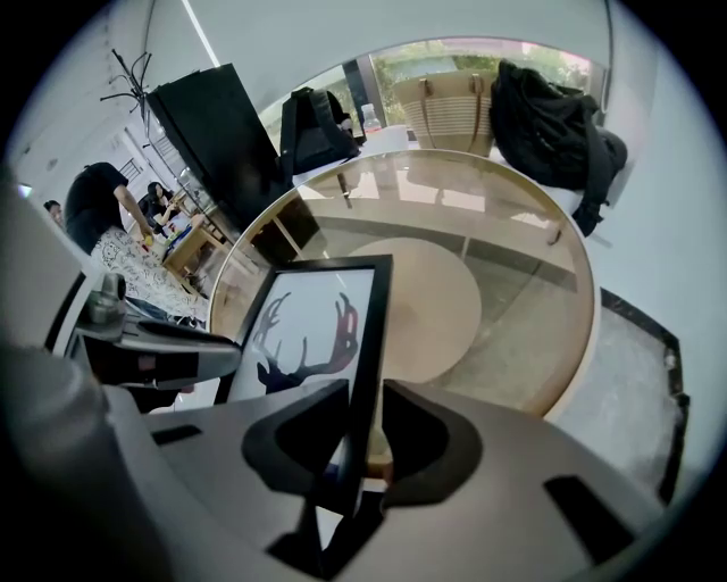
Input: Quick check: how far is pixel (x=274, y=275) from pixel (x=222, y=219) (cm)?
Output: 102.4 centimeters
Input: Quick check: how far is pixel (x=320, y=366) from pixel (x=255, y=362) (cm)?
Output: 6.7 centimeters
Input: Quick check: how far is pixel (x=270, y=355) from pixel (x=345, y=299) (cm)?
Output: 8.2 centimeters
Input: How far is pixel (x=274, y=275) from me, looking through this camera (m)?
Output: 0.156 meters
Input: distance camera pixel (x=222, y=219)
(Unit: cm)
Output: 76.4 centimeters
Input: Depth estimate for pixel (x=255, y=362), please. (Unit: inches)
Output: 5.2 inches
